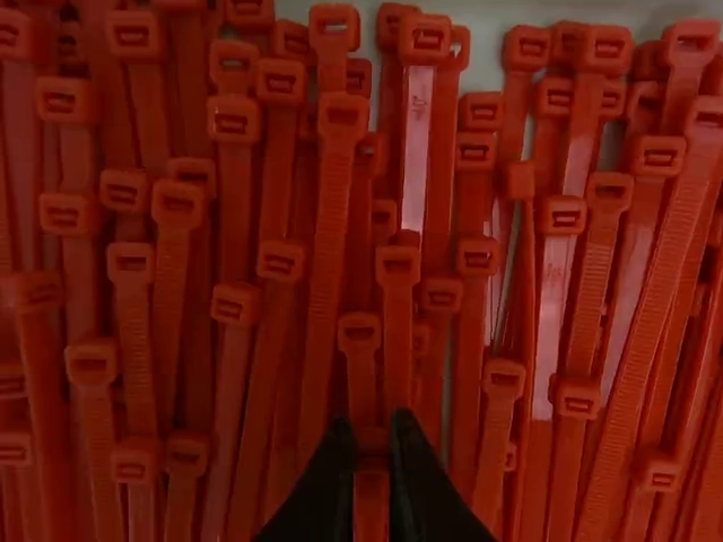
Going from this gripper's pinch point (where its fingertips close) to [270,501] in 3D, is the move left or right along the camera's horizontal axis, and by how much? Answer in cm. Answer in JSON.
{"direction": "left", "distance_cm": 2.4}

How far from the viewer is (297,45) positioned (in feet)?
0.297

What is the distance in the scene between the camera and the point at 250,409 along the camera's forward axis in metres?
0.099

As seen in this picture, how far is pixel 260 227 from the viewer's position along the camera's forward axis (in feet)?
0.304

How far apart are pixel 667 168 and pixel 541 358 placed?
49mm

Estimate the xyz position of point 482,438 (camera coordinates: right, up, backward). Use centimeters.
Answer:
(2.7, -3.9, -10.4)

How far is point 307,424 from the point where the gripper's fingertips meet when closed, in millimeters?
16

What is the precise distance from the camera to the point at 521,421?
0.107 metres

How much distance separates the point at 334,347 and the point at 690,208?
8.4 centimetres

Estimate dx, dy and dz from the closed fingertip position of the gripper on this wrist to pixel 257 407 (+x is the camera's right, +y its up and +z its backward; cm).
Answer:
(-2.6, 0.5, -0.4)

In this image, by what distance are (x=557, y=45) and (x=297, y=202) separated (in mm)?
65

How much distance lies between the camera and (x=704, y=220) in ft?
0.327

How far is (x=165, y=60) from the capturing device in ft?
0.284

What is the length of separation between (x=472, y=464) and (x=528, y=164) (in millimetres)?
72

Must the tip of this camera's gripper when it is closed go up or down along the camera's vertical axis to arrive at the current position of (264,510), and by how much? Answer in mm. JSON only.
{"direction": "down", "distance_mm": 21}

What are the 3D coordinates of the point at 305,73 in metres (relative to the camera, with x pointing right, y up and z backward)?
(-0.013, 0.040, -0.088)

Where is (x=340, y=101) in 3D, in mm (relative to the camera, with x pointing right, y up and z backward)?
(-6, 34, -86)

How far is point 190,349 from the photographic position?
0.097 meters

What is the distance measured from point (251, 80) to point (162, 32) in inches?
0.73

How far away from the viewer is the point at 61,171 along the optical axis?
88 millimetres

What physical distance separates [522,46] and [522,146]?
21mm

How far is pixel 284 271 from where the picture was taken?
0.092 metres
